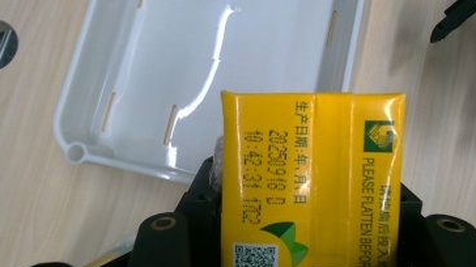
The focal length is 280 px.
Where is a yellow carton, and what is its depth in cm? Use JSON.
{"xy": [313, 144], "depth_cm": 6.8}
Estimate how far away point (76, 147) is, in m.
0.206
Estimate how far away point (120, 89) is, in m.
0.251
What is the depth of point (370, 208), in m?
0.070
